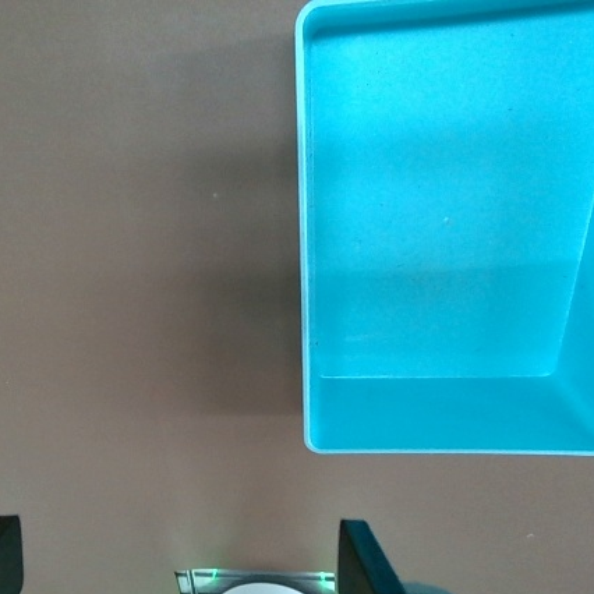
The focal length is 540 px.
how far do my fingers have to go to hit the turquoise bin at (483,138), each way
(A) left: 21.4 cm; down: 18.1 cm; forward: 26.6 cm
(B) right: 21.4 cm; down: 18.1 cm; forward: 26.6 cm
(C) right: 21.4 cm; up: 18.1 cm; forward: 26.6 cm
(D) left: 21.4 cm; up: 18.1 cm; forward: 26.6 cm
C
